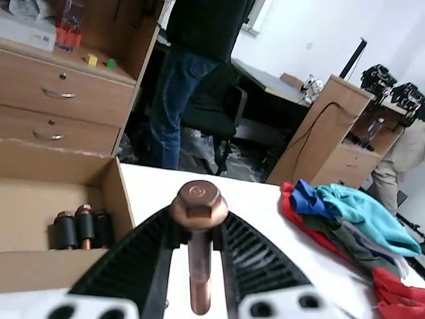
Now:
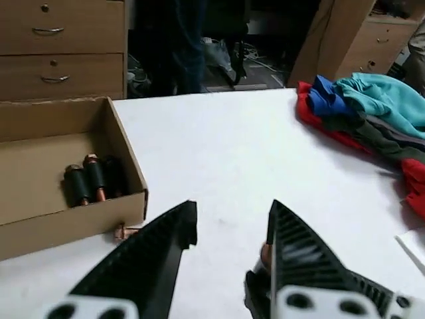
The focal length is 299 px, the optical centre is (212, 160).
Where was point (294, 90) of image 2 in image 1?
[278, 187]
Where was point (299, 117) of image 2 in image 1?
[281, 213]
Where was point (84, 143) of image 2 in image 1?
[79, 195]
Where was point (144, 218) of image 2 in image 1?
hidden
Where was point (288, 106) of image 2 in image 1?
[272, 200]
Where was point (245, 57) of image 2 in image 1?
[228, 155]
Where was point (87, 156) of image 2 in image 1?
[81, 206]
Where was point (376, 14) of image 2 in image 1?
[347, 142]
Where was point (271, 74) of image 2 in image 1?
[250, 174]
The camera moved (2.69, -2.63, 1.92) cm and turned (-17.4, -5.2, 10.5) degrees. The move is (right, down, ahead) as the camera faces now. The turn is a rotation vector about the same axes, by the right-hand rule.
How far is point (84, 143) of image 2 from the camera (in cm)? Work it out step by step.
In image 1: (79, 195)
Lens distortion: small
Without the rotation = (79, 195) rotated by (17.4, 5.2, -10.5) degrees = (110, 125)
Parallax in x = 110 - 84 = 26 px
Pixels from centre = 110 - 212 = -102 px
Depth = (focal length * move right - pixels from centre * move ahead) / parallax = (299 * 2.69 - (-102) * 1.92) / 26 = (804.31 - (-195.84)) / 26 = 1000.15 / 26 = 38.5 cm
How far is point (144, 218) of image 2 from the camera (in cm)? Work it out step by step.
In image 1: hidden, so can't triangulate
Depth by eye ≈ 31.8 cm
